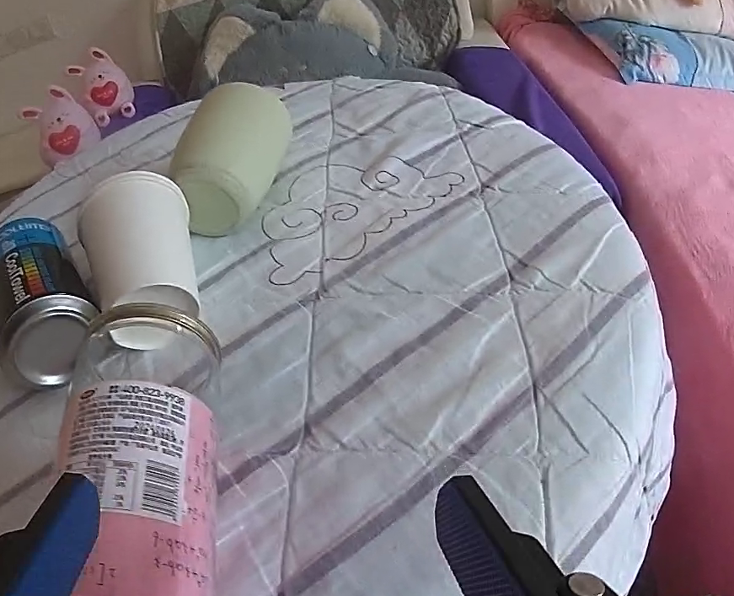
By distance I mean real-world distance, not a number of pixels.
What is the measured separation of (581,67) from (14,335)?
1.01 meters

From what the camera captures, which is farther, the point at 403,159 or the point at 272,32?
the point at 272,32

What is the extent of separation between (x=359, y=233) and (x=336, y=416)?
0.13 meters

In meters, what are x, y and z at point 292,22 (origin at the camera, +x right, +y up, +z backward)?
(-0.119, 0.536, -0.902)

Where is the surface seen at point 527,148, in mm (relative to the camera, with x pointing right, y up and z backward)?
(128, 116, -384)

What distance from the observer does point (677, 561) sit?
44.6 cm

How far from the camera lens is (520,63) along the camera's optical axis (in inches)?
35.02

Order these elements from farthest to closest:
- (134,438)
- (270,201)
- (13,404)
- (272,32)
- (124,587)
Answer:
(272,32), (270,201), (13,404), (134,438), (124,587)

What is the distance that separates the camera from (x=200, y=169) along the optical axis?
303 millimetres

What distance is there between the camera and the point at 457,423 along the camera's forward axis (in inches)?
8.62

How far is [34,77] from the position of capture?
3.913ft

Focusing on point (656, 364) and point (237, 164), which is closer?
point (656, 364)

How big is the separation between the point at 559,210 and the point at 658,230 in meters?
0.33

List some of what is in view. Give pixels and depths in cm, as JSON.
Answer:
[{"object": "round table", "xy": [443, 360], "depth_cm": 24.4}, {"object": "pale green cup", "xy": [233, 154], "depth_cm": 31.6}, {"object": "white cup", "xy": [140, 250], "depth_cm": 25.4}, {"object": "grey plush pillow", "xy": [292, 40], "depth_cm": 89.7}]

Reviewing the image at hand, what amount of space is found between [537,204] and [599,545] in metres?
0.22

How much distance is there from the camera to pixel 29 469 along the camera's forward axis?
21.3 cm

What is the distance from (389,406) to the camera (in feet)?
0.75

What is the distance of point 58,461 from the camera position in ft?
0.51
